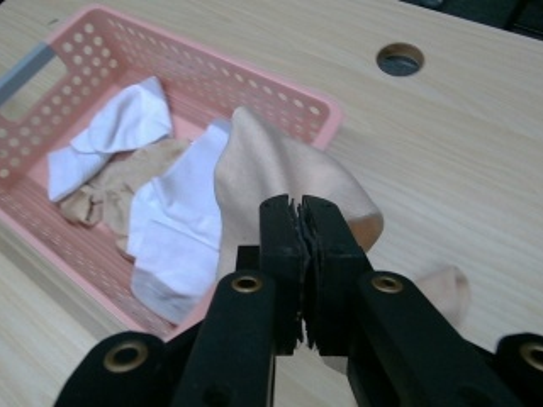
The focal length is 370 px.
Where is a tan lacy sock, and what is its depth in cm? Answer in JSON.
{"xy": [99, 204], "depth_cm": 34.6}
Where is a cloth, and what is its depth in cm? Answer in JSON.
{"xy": [131, 122], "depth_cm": 38.0}
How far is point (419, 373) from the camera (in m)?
0.050
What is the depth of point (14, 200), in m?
0.349
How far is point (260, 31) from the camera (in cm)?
43.5
